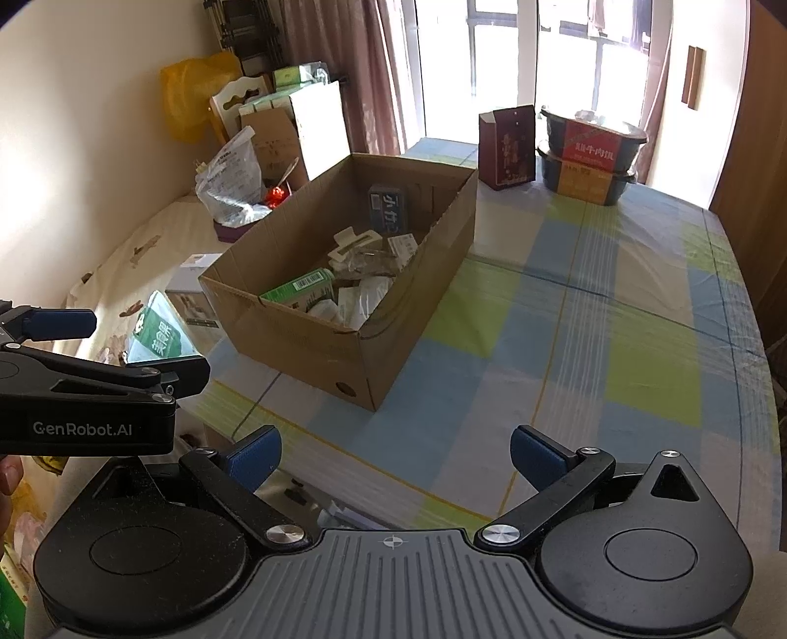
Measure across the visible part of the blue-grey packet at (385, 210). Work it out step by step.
Real size ~ 5.9 cm
Endpoints: (369, 213), (406, 207)
Size in the image = sqrt((406 - 369)**2 + (213 - 207)**2) = 37 px
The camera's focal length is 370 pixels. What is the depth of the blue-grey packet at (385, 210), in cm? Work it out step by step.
Distance = focal length * real size / size in the image = 370 * 5.9 / 37 = 59.0 cm
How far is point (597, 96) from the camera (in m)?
1.315
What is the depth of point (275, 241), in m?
0.460
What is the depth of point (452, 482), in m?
0.332
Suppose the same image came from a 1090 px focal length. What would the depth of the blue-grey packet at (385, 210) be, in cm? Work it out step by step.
Distance = focal length * real size / size in the image = 1090 * 5.9 / 37 = 173.8 cm
